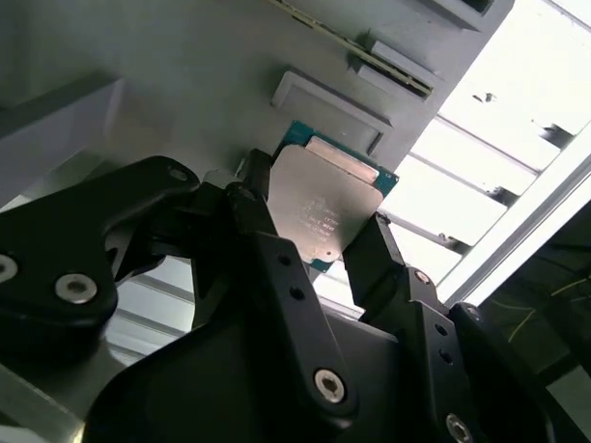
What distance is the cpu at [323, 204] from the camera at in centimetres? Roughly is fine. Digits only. 14
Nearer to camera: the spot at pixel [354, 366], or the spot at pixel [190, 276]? spot at pixel [354, 366]
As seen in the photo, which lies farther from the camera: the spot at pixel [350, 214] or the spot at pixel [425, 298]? spot at pixel [350, 214]
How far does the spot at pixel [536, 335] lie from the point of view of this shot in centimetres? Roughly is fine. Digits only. 143
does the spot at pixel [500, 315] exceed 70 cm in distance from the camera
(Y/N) Y
